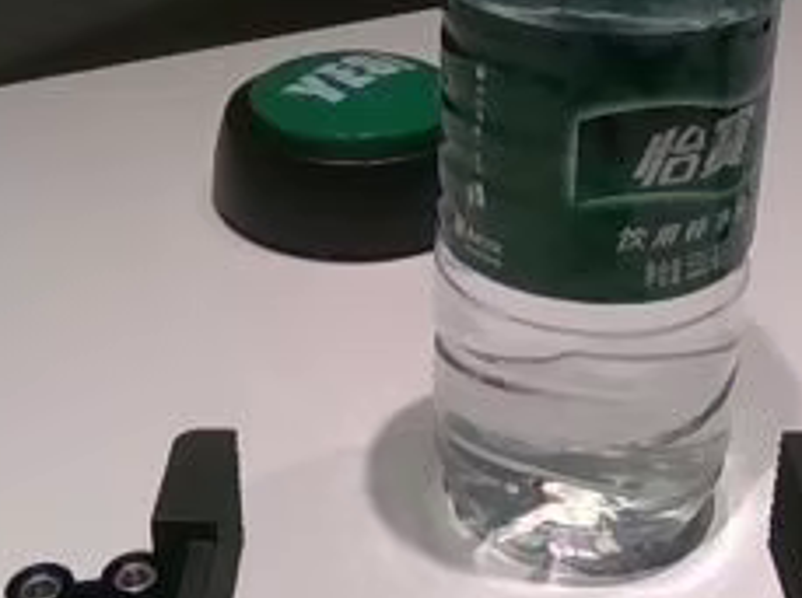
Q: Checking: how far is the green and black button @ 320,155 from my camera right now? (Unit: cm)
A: approx. 39.2 cm
